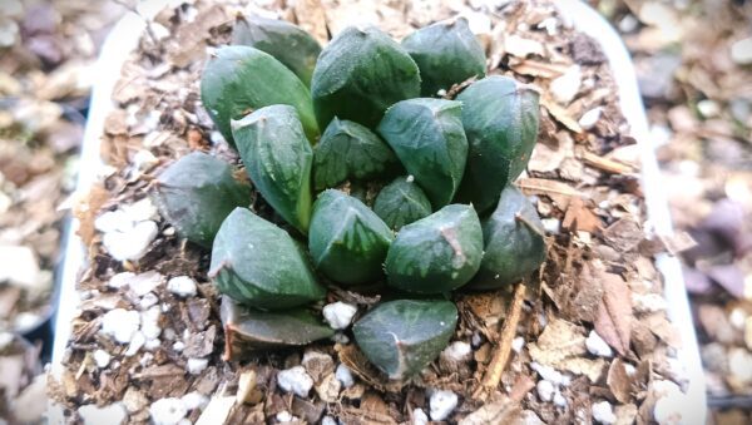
[INFO] depth separation the spot at (212, 172) to the spot at (570, 108): 1.5 inches
[INFO] the spot at (320, 88) to the spot at (713, 245) dist: 3.4 inches
[INFO] the succulent plant at (357, 187) camera distance: 6.2 inches
[INFO] the spot at (320, 88) depth (from camera): 6.1 inches
[INFO] the spot at (713, 245) distance to camera: 7.8 inches
[INFO] estimated 3D distance, the spot at (212, 172) to the succulent plant at (357, 187): 0.9 inches
